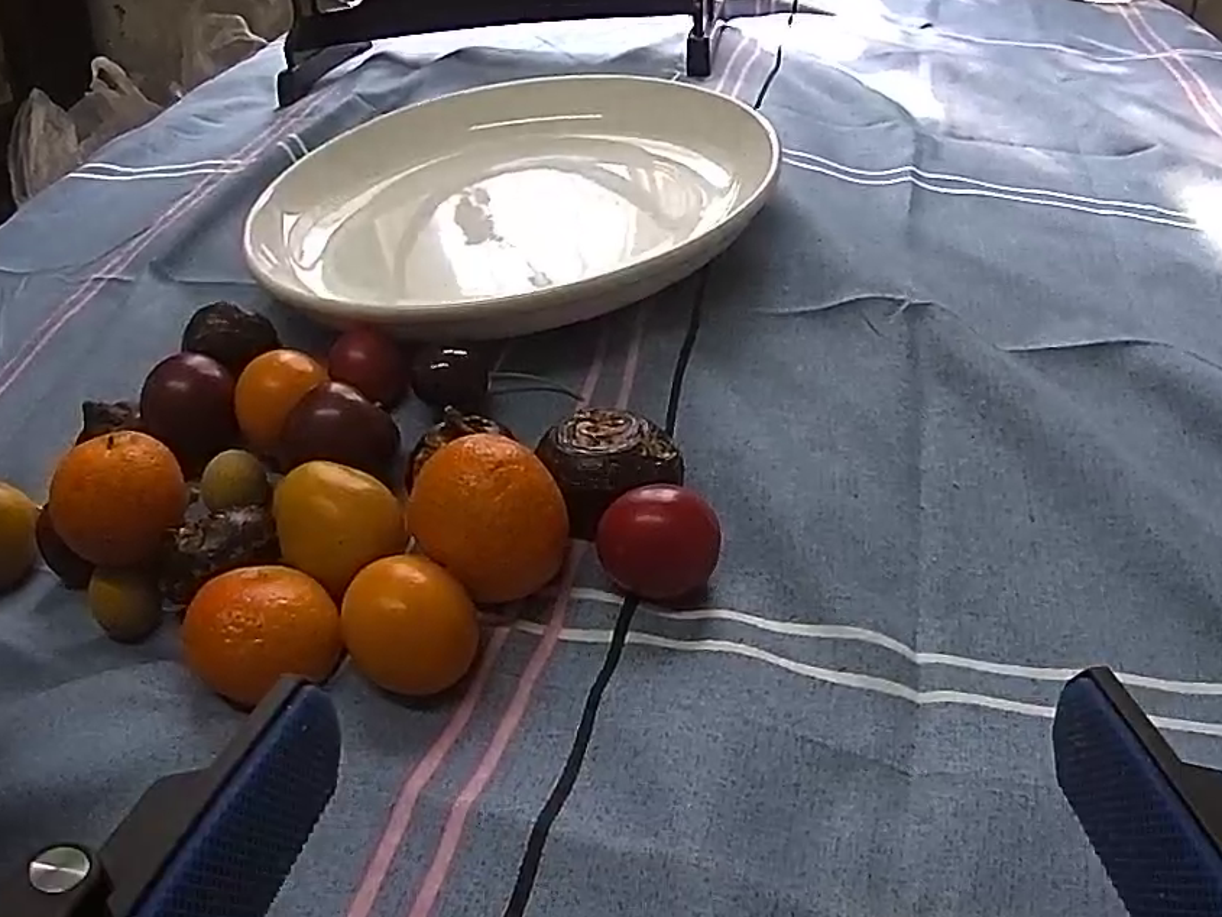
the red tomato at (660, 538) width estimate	3.3 centimeters
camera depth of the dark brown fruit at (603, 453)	25.5 centimeters
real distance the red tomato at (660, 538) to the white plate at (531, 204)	24.6 centimeters
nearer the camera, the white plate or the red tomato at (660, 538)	The red tomato
